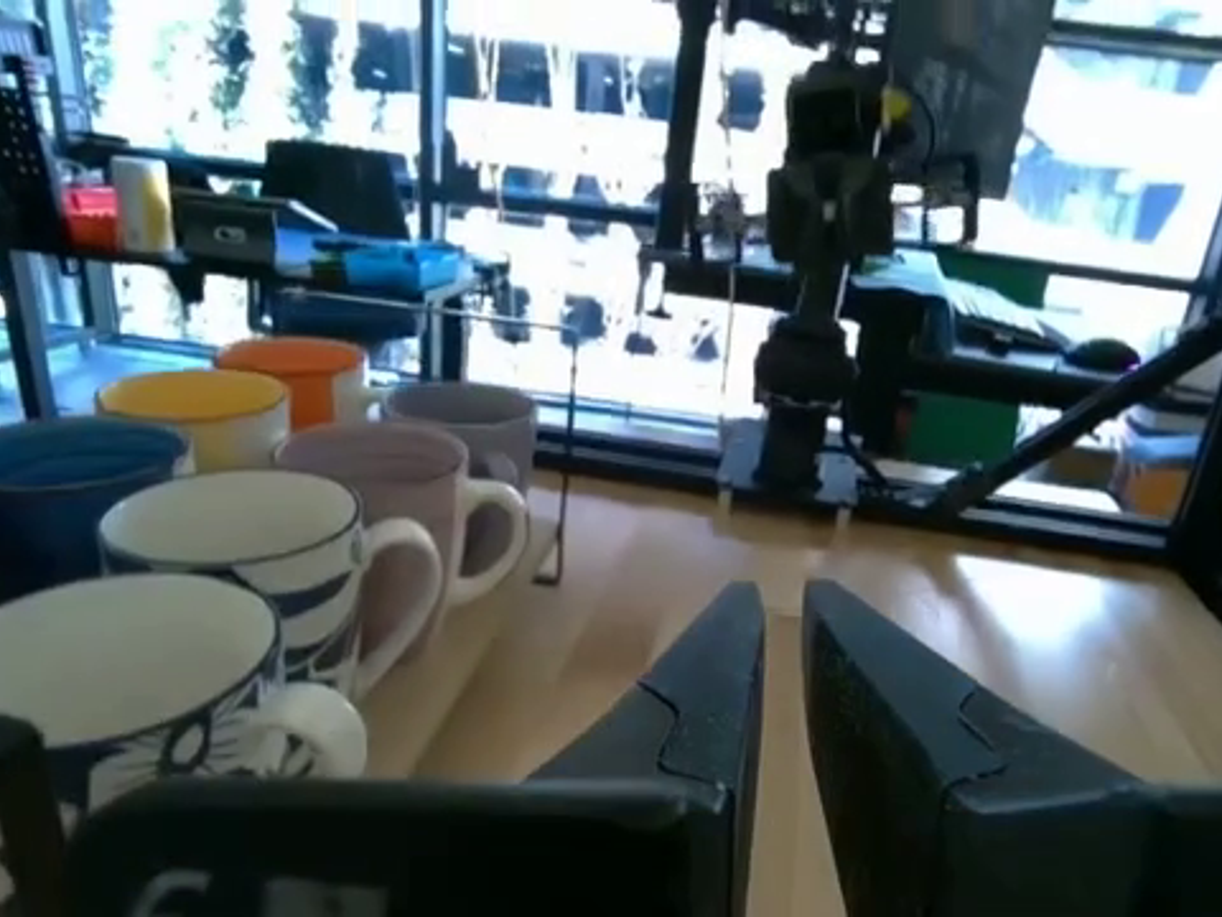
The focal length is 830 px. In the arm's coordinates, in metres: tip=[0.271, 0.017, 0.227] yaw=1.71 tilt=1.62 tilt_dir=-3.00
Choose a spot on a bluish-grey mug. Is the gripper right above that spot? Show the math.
Bluish-grey mug: pixel (34, 520)
Spot straight below the gripper: below the picture
Gap right in the picture ≈ -0.253 m
Gap up in the picture ≈ 0.190 m
Picture right, in the arm's axes = (cos(yaw), sin(yaw)) = (cos(1.71), sin(1.71)) = (-0.139, 0.990)
Picture up, in the arm's axes = (-sin(yaw), cos(yaw)) = (-0.990, -0.139)
Move = gap right · picture right + gap up · picture up = -0.253 · (-0.139, 0.990) + 0.190 · (-0.990, -0.139) = (-0.153, -0.277) m
Target = tip + move = (0.271, 0.017) + (-0.153, -0.277) = (0.118, -0.260) m
Distance to move = √((-0.153)² + (-0.277)²) = 0.316 m
Lined up (within 0.02 m)? 0.316 ≥ 0.02, so no
